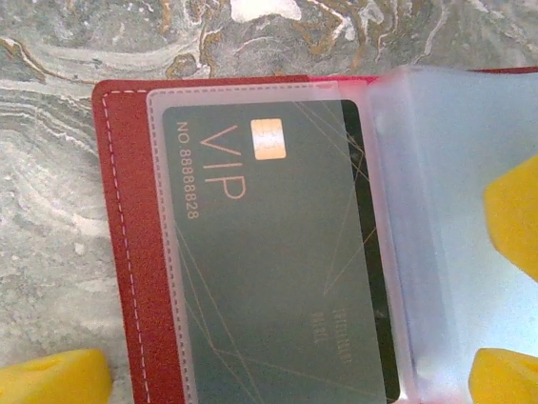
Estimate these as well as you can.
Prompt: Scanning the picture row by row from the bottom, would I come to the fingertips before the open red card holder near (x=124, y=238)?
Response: Yes.

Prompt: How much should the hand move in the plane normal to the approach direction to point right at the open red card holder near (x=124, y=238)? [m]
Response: 0.040 metres to the left; 0.031 metres up.

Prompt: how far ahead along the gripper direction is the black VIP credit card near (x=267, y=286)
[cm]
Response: Roughly 1.2 centimetres.

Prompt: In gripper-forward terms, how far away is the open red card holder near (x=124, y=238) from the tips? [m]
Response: Roughly 0.011 metres.

